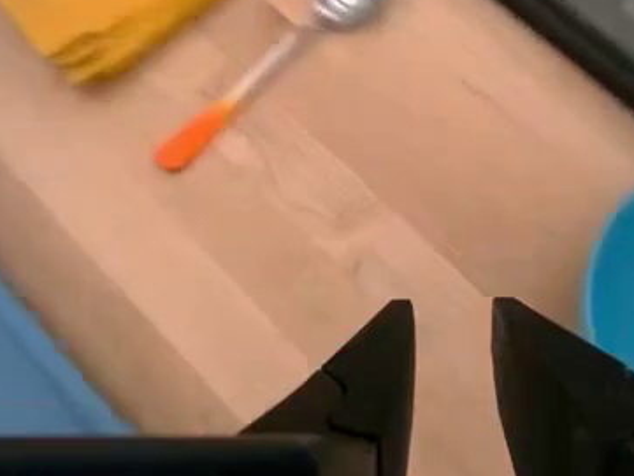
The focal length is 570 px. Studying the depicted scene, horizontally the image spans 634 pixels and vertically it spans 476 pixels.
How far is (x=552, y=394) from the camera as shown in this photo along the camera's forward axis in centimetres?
7.1

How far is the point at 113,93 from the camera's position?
0.355m

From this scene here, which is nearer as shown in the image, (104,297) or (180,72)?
(104,297)

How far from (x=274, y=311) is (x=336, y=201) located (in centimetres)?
7.0

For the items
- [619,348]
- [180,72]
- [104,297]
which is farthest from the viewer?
[180,72]

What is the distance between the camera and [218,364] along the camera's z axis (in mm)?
306

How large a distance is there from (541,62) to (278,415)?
0.334 m

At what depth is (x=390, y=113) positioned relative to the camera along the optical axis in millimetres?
336

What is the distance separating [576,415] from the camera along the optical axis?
0.064 meters

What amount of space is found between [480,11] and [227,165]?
187mm

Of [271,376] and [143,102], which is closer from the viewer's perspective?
[271,376]

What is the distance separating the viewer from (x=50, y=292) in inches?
12.78

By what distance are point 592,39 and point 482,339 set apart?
0.199 meters

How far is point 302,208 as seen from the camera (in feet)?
1.066

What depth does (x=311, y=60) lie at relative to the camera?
13.79 inches

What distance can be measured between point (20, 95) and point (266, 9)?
0.155 metres

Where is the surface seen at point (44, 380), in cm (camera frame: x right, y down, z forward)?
(-13.7, 7.2, 31.1)

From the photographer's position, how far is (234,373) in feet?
0.996

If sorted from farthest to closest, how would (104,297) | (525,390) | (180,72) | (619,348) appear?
(180,72) → (104,297) → (619,348) → (525,390)

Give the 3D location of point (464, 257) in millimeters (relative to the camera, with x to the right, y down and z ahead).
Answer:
(82, 11, 308)

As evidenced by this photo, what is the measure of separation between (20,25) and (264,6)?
14.4 centimetres

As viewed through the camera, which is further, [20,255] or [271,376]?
[20,255]

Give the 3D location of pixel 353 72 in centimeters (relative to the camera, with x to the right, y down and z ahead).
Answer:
(2.3, -10.1, 34.6)
